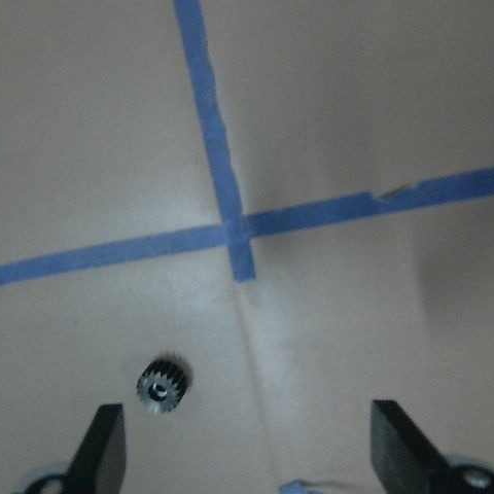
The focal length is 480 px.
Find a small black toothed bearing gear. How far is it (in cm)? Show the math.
Location: (163, 381)
Edges: (146, 406), (177, 366)
Span in the image = √((177 - 146)² + (406 - 366)²) = 51 px
Actual span ≈ 2.3 cm
Depth = focal length · actual span / span in the image = 480 · 2.3 / 51 = 21.6 cm
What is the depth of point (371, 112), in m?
0.175
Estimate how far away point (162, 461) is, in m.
0.243
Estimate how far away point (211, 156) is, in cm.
19.4
